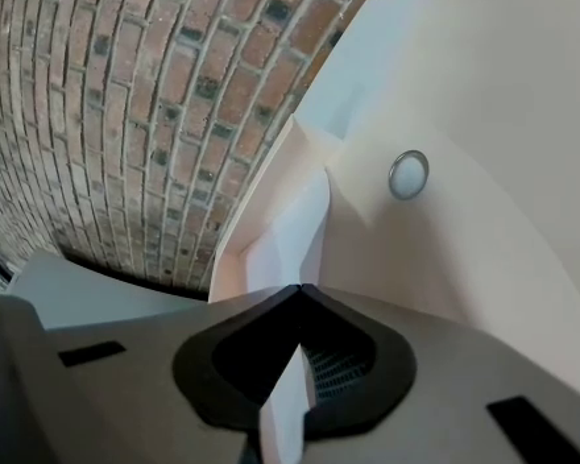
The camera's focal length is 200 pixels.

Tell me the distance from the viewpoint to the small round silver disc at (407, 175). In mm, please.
101
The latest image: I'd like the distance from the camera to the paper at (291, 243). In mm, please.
207
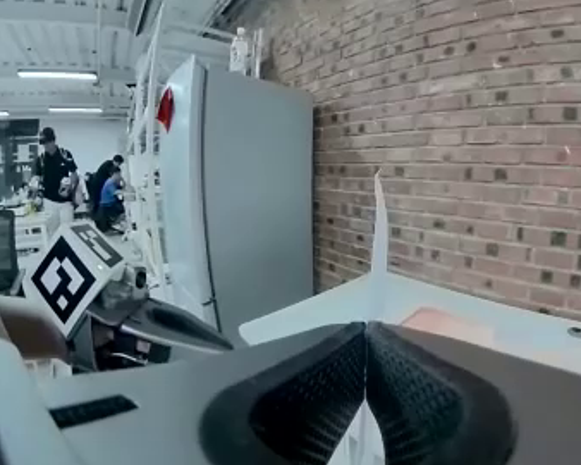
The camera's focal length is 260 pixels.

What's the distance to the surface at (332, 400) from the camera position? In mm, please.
92
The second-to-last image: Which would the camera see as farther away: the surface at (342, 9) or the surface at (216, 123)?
surface at (216, 123)
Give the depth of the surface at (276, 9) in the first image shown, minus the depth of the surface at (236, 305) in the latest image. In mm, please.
-854
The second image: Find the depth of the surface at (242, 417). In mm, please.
58
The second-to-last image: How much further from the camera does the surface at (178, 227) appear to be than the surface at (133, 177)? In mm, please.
153
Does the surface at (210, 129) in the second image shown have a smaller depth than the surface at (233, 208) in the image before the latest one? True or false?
False
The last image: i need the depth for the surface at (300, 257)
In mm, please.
1226
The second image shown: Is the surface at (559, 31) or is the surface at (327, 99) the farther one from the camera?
surface at (327, 99)
